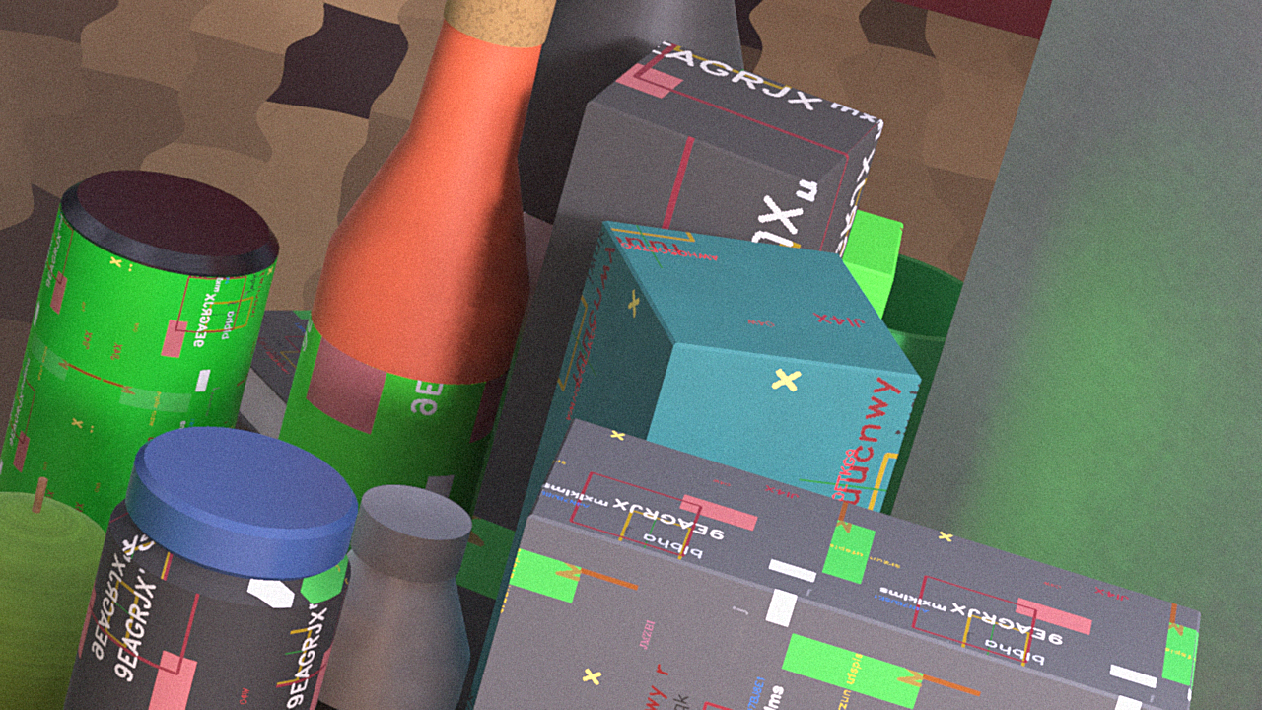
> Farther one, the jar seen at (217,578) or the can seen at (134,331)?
can
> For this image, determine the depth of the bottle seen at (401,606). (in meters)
1.30
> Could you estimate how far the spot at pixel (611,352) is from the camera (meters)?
1.30
